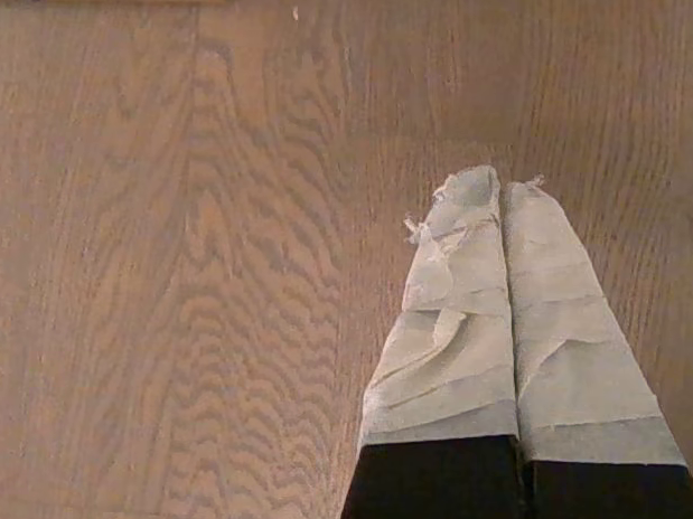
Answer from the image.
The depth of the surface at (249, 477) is 595 mm.
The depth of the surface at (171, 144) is 589 mm.
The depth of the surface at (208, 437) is 598 mm.
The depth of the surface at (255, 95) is 577 mm.
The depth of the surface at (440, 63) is 553 mm.
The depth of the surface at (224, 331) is 590 mm.
